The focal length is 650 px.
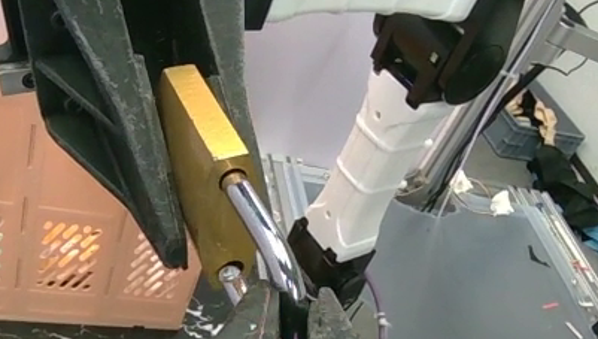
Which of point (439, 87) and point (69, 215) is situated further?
point (69, 215)

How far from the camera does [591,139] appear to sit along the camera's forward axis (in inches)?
116.73

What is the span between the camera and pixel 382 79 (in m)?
0.537

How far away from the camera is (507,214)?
3.525 ft

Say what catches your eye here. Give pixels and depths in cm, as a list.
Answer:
- shackle (260, 235): 14.9 cm

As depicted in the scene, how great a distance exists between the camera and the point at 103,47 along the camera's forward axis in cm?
16.8

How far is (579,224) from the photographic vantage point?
2.672 metres

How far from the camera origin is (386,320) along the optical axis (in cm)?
79.2

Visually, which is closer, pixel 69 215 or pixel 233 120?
pixel 233 120

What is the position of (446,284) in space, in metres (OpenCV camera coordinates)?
(0.205, 0.160, 0.885)

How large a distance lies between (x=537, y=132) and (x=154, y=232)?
9.259 feet

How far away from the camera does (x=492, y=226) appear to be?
3.395 feet

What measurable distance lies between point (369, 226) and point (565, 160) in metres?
2.437

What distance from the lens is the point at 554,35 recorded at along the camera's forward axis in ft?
2.808

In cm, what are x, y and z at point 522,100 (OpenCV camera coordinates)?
(101.3, -30.8, 293.9)

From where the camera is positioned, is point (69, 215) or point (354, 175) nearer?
point (69, 215)

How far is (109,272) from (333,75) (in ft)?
1.411

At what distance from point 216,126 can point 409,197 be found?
2.851 ft
